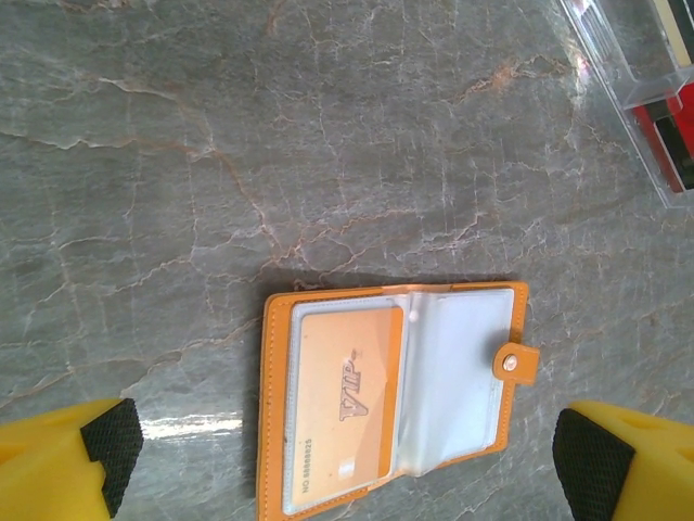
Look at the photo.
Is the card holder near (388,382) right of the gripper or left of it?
Right!
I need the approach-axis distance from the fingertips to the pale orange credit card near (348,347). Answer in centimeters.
I'd say 8.4 cm.
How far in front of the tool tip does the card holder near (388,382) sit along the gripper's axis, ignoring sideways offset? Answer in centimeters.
Roughly 8.9 cm.
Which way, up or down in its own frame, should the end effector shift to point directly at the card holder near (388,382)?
To aim directly at the card holder near (388,382), the end effector must shift, in its own frame, down.
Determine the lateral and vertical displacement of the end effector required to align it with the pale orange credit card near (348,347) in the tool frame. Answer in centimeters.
It's 0.1 cm to the right and 4.4 cm down.
